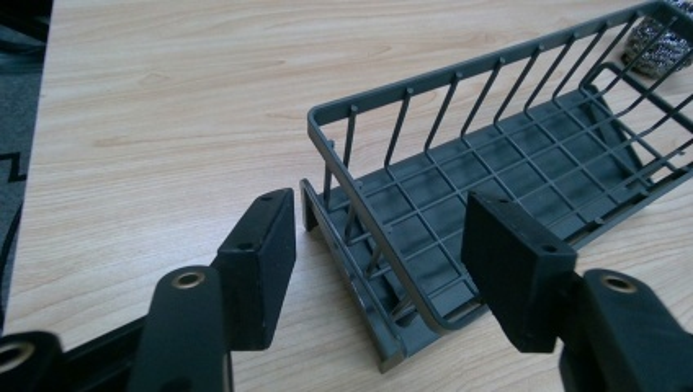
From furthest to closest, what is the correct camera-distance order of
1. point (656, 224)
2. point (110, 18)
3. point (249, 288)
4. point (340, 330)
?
point (110, 18)
point (656, 224)
point (340, 330)
point (249, 288)

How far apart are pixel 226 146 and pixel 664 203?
12.93 inches

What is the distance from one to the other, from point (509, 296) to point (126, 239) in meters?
0.211

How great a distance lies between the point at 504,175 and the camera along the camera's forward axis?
0.784 feet

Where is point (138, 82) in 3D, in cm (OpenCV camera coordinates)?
(-16.1, -8.8, 27.2)

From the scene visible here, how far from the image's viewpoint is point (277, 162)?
0.248 meters

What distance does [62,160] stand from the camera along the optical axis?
0.756ft

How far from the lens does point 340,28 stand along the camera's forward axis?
1.085 ft

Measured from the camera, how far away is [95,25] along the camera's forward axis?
0.980 ft

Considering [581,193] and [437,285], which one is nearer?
[437,285]

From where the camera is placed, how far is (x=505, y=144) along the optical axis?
0.255 metres

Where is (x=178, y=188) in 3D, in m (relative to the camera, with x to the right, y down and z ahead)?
(-0.109, -0.005, 0.229)

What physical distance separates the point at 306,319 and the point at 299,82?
0.611ft

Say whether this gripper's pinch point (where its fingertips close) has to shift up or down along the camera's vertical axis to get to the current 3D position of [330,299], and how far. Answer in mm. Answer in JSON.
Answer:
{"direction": "down", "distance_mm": 52}

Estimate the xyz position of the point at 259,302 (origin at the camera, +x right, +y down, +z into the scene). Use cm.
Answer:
(-1.9, 2.3, 7.6)

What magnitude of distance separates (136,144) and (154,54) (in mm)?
93

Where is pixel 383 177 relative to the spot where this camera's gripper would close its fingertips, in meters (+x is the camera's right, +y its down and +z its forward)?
(0.015, -0.020, 0.123)

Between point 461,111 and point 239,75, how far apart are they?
0.184 m

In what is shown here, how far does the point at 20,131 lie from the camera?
3.135 feet

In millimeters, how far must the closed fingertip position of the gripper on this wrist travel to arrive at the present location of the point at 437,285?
105

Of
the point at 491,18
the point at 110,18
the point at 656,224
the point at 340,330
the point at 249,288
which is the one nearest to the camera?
the point at 249,288

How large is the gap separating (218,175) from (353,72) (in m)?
0.145

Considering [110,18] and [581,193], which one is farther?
[110,18]

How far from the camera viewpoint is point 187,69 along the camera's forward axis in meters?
0.284

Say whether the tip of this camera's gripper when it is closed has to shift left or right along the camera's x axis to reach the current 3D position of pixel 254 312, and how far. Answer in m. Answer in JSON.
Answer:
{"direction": "left", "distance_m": 0.030}

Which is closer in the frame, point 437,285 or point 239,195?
point 437,285

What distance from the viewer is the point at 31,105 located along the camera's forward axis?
1002 mm
